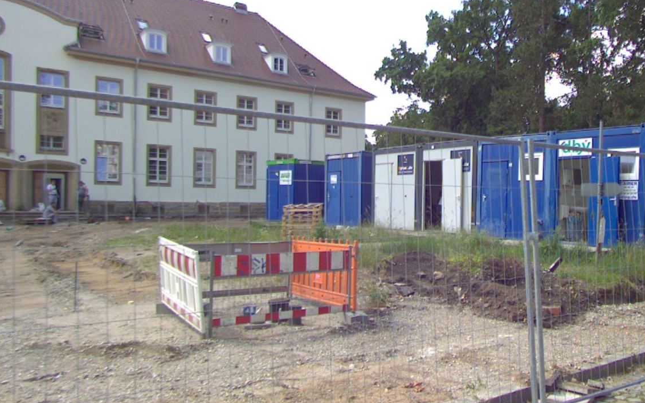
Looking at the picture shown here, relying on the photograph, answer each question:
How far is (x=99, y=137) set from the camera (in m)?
35.5

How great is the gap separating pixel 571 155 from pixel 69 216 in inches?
1119

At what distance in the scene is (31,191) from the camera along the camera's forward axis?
1349 inches

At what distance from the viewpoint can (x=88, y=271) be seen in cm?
1522

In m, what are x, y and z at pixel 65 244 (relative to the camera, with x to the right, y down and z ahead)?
(-9.26, 1.52, 21.72)

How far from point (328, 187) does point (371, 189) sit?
7.31 feet

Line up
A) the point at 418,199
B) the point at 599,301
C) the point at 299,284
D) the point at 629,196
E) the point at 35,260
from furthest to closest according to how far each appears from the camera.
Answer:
the point at 418,199 > the point at 35,260 > the point at 629,196 > the point at 299,284 > the point at 599,301

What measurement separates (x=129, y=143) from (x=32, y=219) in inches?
290

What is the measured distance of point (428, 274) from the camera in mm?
10685

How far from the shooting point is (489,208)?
1528 centimetres

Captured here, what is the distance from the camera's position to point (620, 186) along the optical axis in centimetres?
992

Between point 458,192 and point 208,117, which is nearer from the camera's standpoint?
point 458,192

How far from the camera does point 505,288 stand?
8.75 metres

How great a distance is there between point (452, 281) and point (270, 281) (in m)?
3.75

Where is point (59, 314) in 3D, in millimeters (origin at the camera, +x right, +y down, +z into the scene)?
(-3851, 1611, 8839)

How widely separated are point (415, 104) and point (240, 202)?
112 ft

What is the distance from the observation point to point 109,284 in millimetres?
12801

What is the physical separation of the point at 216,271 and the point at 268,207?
64.9 ft

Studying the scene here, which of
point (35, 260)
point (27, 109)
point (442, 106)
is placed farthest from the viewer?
point (442, 106)

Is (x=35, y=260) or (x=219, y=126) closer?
(x=35, y=260)

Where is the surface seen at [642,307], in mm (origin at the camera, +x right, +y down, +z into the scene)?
(4793, 1530, 8011)

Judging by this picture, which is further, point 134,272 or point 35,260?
point 35,260

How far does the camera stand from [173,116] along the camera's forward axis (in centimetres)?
3780
